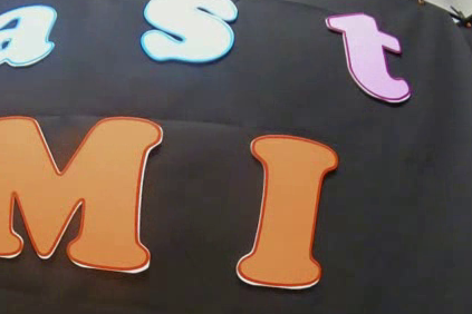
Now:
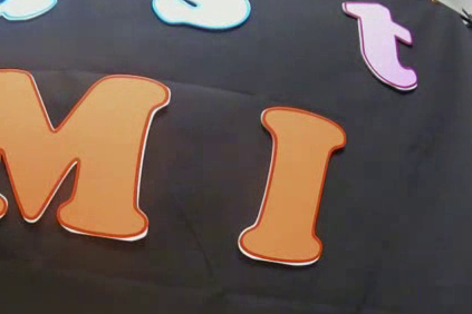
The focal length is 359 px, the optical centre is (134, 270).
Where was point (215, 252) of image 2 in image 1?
[216, 279]
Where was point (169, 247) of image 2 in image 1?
[171, 277]
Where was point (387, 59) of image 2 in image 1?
[376, 72]
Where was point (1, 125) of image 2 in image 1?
[13, 169]
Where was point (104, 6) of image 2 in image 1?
[97, 47]
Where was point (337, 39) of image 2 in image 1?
[324, 57]
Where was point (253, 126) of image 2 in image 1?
[244, 156]
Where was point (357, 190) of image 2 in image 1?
[353, 210]
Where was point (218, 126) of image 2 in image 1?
[210, 158]
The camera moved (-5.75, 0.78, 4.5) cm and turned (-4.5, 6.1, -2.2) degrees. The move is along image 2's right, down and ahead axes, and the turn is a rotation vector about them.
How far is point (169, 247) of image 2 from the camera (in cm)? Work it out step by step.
In image 1: (171, 277)
Lens distortion: small
Without the rotation = (171, 277) rotated by (4.5, -6.1, 2.2) degrees = (133, 249)
Disparity in x = 133 − 169 = -36 px
Pixels from centre = 133 − 134 = -1 px
Depth = (focal length × move right − pixels from centre × move ahead) / disparity = (359 × (-5.75) − (-1) × 4.5) / (-36) = (-2064.25 − (-4.5)) / (-36) = -2059.75 / (-36) = 57.2 cm
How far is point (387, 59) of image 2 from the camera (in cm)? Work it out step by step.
In image 1: (376, 72)
Lens distortion: too large to triangulate
Depth by eye ≈ 47.5 cm
